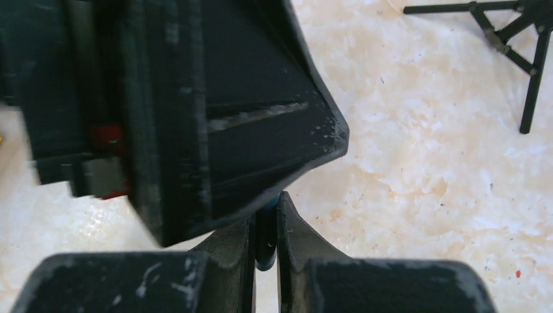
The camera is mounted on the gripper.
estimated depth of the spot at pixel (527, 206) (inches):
11.4
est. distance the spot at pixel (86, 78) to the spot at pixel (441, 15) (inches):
15.0
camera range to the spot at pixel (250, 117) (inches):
3.1
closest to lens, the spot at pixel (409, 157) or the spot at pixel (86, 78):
spot at pixel (86, 78)
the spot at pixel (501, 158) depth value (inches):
11.7
